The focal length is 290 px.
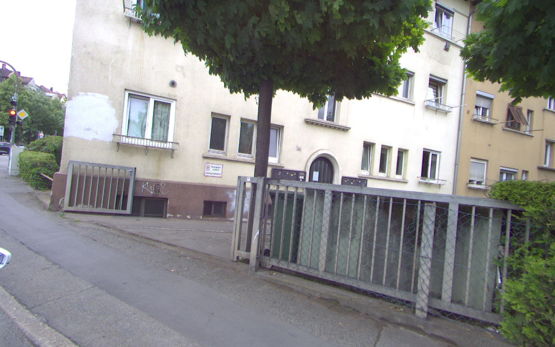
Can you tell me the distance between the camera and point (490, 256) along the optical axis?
8.79 ft

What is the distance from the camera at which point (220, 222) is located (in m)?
7.97

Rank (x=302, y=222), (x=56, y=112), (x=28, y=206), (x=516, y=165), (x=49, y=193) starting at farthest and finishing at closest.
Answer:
(x=56, y=112) > (x=516, y=165) > (x=49, y=193) > (x=28, y=206) > (x=302, y=222)

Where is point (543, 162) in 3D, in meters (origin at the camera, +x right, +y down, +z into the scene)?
(13.58, -0.94, 14.67)

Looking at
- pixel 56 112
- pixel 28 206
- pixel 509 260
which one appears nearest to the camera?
pixel 509 260

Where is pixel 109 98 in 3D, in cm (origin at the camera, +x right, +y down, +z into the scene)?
(-409, -193, 689)

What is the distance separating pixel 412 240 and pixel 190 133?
6286 mm

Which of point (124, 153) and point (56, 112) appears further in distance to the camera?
point (56, 112)

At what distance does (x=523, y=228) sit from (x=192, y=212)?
686 centimetres

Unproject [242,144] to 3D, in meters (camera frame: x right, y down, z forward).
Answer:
(-1.11, -1.07, 8.61)

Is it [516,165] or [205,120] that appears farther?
[516,165]

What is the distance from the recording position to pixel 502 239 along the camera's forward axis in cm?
269

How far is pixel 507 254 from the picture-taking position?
265 cm

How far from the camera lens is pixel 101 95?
22.4 ft

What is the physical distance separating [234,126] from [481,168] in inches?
463

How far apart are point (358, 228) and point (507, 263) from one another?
1426 mm

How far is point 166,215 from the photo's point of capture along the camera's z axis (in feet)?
24.4

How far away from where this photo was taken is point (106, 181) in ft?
22.4

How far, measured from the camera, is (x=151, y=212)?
24.4 ft

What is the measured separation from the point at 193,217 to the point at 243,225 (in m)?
1.40

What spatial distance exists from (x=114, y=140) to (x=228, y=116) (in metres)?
2.99

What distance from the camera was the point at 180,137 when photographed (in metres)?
7.60

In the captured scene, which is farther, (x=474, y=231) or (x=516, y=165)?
(x=516, y=165)
